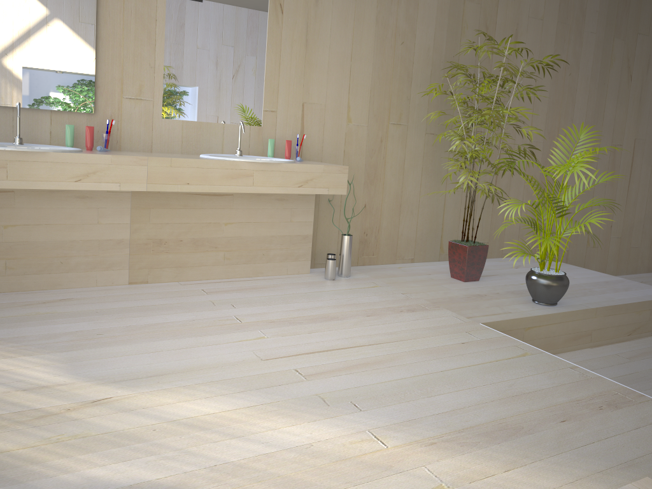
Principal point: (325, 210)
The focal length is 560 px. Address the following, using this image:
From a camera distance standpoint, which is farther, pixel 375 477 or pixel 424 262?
pixel 424 262

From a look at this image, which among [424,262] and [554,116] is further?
[554,116]

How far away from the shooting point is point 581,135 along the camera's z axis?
11.6ft

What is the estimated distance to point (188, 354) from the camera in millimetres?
2335

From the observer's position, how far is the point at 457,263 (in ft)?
13.2

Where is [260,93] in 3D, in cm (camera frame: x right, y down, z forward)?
(-43, -77, 368)

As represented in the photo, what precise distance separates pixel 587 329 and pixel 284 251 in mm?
1989

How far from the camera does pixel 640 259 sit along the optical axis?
6086 millimetres

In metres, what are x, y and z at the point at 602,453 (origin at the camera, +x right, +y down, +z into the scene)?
(0.88, 0.77, 1.79)

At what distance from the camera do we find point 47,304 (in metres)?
2.86

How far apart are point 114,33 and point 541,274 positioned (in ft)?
9.51

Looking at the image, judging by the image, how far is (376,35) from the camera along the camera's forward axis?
405 centimetres

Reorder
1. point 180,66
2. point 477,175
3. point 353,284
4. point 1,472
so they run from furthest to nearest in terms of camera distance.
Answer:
1. point 477,175
2. point 353,284
3. point 180,66
4. point 1,472

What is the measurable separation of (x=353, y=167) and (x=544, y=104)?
2.06m

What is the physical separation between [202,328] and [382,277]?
163cm

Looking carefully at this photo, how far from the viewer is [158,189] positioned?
2915mm

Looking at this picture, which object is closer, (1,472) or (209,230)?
(1,472)

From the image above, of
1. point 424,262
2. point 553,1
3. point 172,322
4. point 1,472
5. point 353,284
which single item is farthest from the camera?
point 553,1

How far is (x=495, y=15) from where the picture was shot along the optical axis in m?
4.58

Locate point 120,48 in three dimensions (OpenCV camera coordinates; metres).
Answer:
(-1.17, -0.93, 3.22)

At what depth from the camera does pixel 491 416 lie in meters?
1.98

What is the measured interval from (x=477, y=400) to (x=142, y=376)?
1.25 meters

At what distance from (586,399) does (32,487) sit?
1.90 meters
